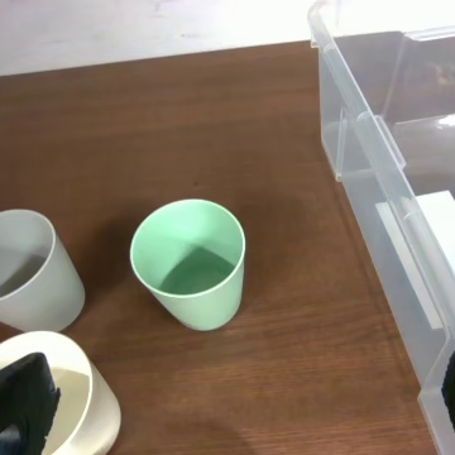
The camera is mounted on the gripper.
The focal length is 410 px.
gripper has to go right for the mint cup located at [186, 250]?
No.
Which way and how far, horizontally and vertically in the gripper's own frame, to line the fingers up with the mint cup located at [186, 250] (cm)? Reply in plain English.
In the gripper's own frame, pointing the fingers straight at the mint cup located at [186, 250] calls for a shift of 5.4cm left and 9.0cm down.
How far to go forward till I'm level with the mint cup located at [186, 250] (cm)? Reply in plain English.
Along the tool axis, the mint cup located at [186, 250] sits beyond the tool tip by 21.9cm.
